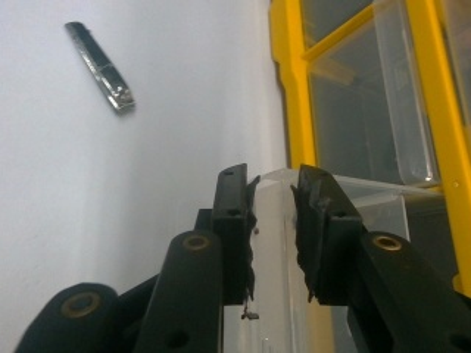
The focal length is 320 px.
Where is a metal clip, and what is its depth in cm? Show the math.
Position in the image: (109, 81)
Opposite edges: (69, 22), (128, 108)
Size in pixels = sqrt((128 - 69)^2 + (108 - 22)^2) = 104 px
Physical size ≈ 5.6 cm
Distance = focal length * physical size / size in pixels = 320 * 5.6 / 104 = 17.2 cm
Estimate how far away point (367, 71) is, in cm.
20.1
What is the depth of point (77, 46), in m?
0.176
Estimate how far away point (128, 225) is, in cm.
17.1
